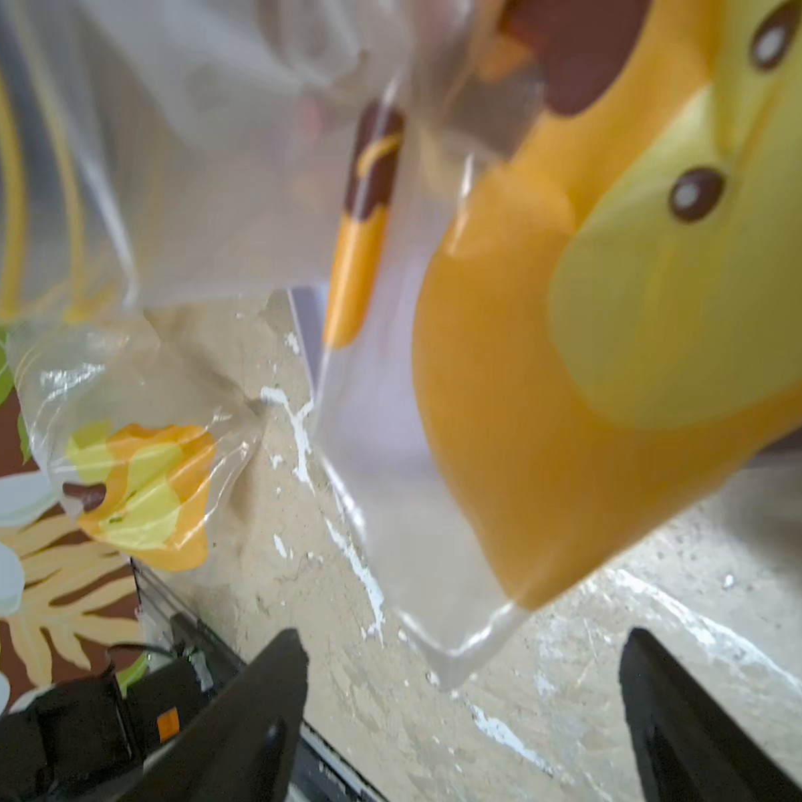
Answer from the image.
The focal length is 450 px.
Q1. How far is the ziploc bag at (145, 430) from where the picture was taken?
[A] 0.282 metres
[B] 0.131 metres
[C] 0.061 metres
A1. A

Q2. To center the gripper on the ziploc bag at (145, 430), go left or right?
[A] right
[B] left
A2. B

